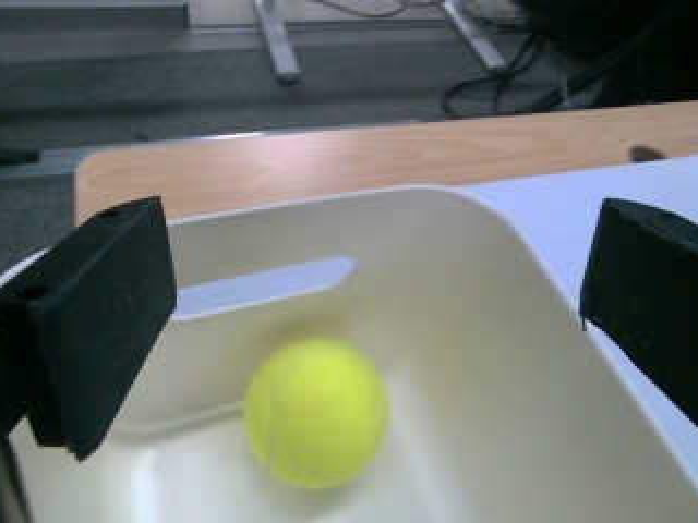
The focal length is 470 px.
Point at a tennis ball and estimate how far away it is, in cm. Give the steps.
Location: (319, 406)
Edge pixels: (317, 338), (317, 487)
Span in the image = 487 − 338 = 149 px
Real span ≈ 6.7 cm
Depth = focal length × real span / span in the image = 470 × 6.7 / 149 = 21.1 cm
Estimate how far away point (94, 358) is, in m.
0.07
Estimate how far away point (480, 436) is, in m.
0.23
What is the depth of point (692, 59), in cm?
134.0
